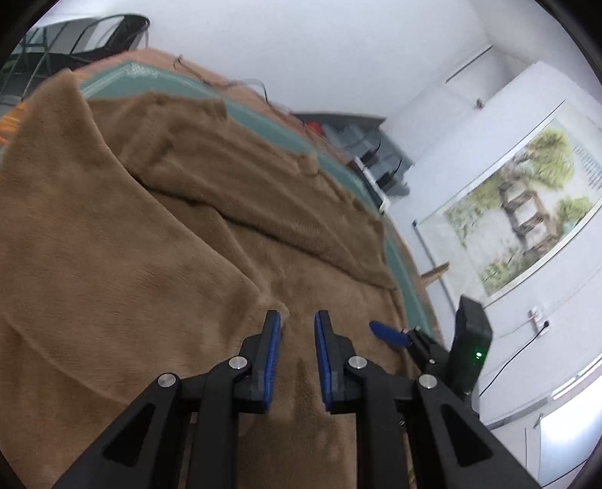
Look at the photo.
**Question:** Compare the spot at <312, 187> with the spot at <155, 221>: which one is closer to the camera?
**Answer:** the spot at <155, 221>

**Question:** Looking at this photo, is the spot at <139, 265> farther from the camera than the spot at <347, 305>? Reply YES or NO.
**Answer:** NO

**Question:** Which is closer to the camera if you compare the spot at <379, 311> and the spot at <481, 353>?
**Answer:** the spot at <481, 353>

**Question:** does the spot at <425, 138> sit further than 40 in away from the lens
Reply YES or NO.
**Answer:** YES

